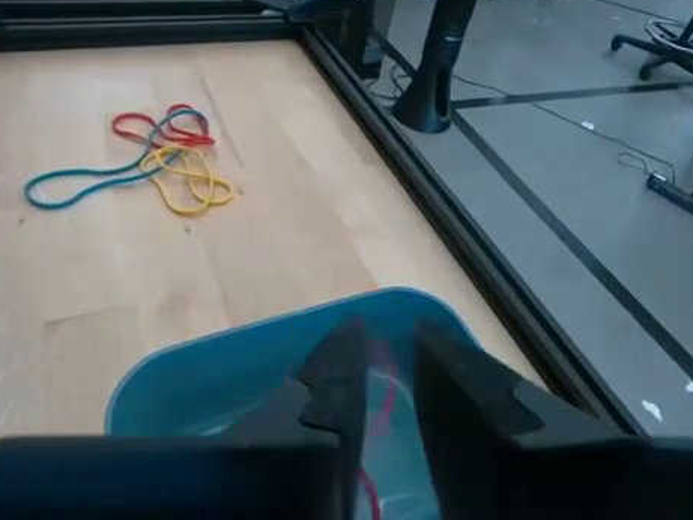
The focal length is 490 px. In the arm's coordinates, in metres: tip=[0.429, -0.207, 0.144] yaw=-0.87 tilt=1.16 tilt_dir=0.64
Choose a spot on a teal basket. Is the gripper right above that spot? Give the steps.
Teal basket: at (202, 382)
Going straight down, the gripper lands: below the picture
Error right in the picture ≈ -0.059 m
Error up in the picture ≈ 0.050 m
Picture right, in the arm's axes = (cos(yaw), sin(yaw)) = (cos(-0.87), sin(-0.87)) = (0.645, -0.764)
Picture up, in the arm's axes = (-sin(yaw), cos(yaw)) = (0.764, 0.645)
Move = error right * picture right + error up * picture up = -0.059 * (0.645, -0.764) + 0.050 * (0.764, 0.645) = (0.000, 0.077) m
New position = tip + move = (0.429, -0.207) + (0.000, 0.077) = (0.429, -0.130) m
Distance to move = sqrt(0.000^2 + 0.077^2) = 0.077 m
Lined up (within 0.02 m)? 0.077 >= 0.02, so no
